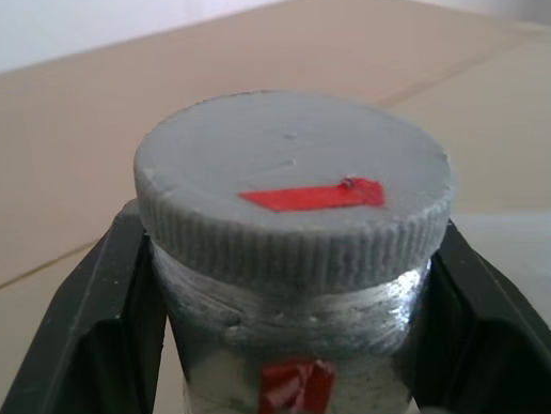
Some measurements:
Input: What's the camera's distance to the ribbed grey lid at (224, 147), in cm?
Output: 7 cm.
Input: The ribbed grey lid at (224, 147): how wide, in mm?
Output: 44 mm.
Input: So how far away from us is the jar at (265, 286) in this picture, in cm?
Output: 5 cm.
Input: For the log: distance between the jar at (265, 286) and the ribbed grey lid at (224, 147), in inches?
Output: 1 in.
